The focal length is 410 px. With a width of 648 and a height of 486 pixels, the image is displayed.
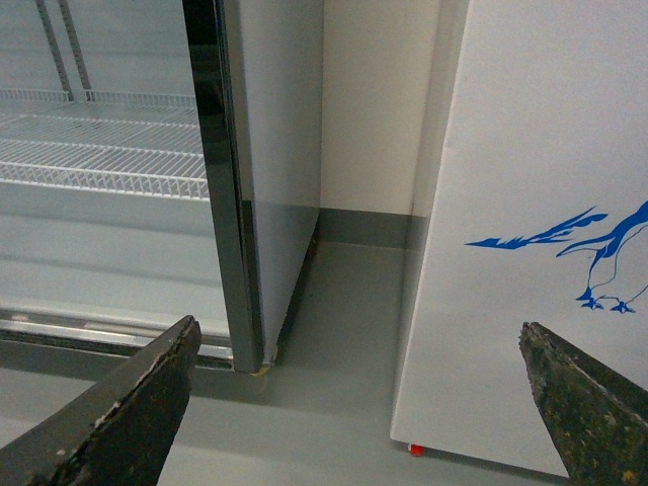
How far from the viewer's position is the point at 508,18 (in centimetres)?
27.8

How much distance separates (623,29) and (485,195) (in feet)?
0.478

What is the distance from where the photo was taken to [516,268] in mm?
392

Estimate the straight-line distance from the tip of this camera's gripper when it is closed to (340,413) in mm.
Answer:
621

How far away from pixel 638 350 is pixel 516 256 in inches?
6.72

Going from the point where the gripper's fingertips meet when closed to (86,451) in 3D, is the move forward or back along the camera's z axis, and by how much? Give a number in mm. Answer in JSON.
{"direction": "back", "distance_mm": 42}

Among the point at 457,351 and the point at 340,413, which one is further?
the point at 340,413

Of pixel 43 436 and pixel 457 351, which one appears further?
pixel 457 351

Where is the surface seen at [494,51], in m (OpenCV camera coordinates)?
(0.124, -0.143, 0.290)

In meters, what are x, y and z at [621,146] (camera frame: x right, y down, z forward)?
(0.231, -0.080, 0.311)

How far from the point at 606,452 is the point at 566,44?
0.299 metres

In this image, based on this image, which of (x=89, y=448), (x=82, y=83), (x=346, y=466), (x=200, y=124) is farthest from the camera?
(x=82, y=83)

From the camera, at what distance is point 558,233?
14.24 inches

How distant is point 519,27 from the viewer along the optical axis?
280 mm

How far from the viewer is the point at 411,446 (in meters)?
0.627

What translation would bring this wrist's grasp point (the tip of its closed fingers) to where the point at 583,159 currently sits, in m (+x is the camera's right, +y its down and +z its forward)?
(0.200, -0.093, 0.219)

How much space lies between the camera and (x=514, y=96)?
305 mm

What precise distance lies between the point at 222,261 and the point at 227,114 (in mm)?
180

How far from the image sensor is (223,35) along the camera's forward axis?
351 mm

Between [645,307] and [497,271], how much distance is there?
142 mm

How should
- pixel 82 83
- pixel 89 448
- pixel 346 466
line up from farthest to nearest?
1. pixel 82 83
2. pixel 346 466
3. pixel 89 448

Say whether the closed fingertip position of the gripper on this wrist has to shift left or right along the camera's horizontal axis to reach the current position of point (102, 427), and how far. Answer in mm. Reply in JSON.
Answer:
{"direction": "left", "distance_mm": 44}

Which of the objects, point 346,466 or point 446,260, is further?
point 346,466

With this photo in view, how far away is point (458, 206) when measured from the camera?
1.217 ft

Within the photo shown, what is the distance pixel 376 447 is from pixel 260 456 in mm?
179

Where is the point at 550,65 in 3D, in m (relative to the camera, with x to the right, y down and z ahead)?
(0.164, -0.132, 0.289)

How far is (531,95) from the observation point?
302 millimetres
